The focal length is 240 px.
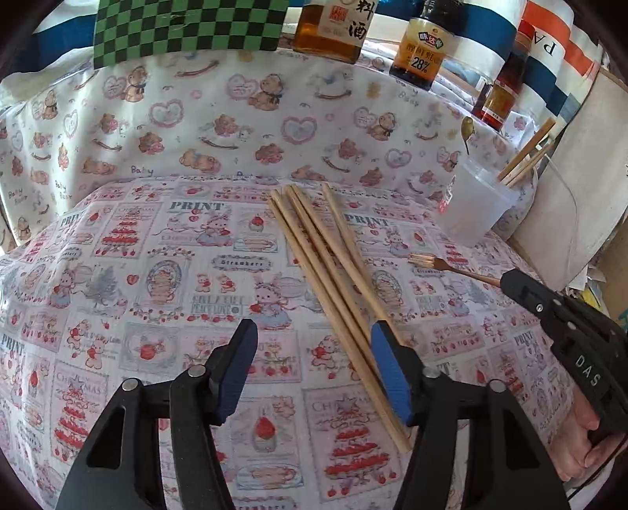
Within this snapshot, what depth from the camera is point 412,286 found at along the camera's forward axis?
0.20m

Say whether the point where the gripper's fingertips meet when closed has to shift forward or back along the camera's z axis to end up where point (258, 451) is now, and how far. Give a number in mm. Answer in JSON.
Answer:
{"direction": "back", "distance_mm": 33}

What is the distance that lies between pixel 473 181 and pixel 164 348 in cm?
32.6

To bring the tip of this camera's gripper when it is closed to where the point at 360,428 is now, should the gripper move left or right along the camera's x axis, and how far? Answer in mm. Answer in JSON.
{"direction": "right", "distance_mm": 29}

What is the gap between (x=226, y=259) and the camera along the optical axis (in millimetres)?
176

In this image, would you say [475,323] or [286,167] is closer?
[475,323]

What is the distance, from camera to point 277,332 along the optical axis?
0.489 feet

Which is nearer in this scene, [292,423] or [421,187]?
[292,423]

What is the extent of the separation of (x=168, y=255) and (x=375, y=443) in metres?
0.20

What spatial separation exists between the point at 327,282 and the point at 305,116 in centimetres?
16.4

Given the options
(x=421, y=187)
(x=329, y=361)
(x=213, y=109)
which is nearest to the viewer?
(x=329, y=361)

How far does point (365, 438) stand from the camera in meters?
0.11

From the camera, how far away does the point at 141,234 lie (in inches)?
6.67

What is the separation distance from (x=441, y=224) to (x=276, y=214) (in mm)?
216

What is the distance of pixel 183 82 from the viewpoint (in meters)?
0.15

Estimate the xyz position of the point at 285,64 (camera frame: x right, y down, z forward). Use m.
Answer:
(-0.024, -0.179, 0.163)

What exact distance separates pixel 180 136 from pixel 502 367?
0.39m

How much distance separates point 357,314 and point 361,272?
41 millimetres

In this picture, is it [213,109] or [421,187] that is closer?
[213,109]

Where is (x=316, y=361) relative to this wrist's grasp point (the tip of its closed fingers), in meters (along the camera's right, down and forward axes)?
(0.003, 0.027, 0.011)

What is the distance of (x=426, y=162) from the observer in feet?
0.91

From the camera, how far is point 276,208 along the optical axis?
225mm

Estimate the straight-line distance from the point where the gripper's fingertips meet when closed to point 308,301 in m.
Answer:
0.04

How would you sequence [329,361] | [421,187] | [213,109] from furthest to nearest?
1. [421,187]
2. [213,109]
3. [329,361]

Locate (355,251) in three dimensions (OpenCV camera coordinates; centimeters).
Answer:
(3.8, -1.0, 20.7)

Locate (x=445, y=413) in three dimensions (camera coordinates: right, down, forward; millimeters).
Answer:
(39, 44, 52)

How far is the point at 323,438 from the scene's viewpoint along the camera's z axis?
0.11 m
